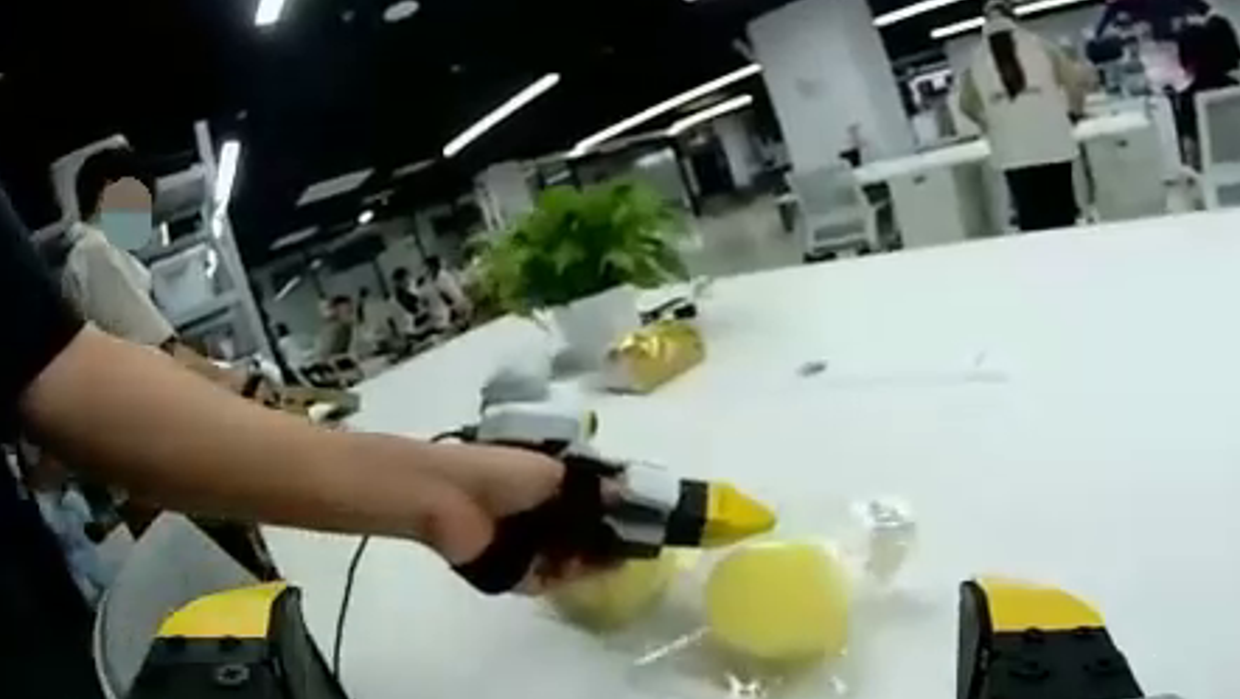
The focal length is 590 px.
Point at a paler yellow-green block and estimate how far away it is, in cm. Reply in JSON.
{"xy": [607, 596], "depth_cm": 36.8}
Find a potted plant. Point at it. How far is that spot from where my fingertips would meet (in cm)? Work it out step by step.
Where the fingertips would meet: at (676, 575), depth ≈ 12.8 cm
Potted plant: at (579, 254), depth ≈ 94.5 cm
Ahead = object depth − fingertip depth = 94.5 − 12.8 = 81.7 cm
Right of the fingertips ≈ -8.7 cm
Down from the fingertips ≈ -18.3 cm
Straight-line distance = √(ahead² + right² + down²) = √(81.7² + (-8.7)² + (-18.3)²) = 84.2 cm
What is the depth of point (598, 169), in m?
5.567
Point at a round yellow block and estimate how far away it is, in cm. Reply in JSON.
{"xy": [784, 607], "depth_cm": 28.0}
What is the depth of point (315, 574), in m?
0.573
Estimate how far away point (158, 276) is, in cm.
201.3
